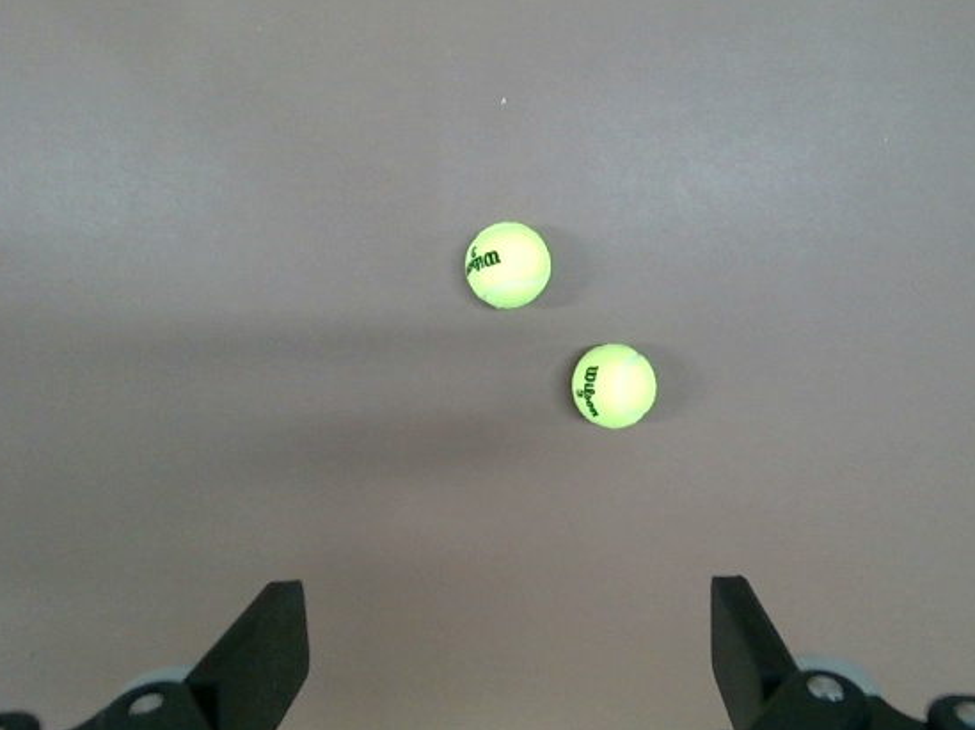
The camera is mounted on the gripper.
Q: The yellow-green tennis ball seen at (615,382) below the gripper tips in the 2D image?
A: No.
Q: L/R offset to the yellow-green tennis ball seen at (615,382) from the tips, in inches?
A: 2.4 inches to the right.
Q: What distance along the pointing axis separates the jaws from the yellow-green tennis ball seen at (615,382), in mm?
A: 372 millimetres.
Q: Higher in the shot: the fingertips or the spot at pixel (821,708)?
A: The fingertips.
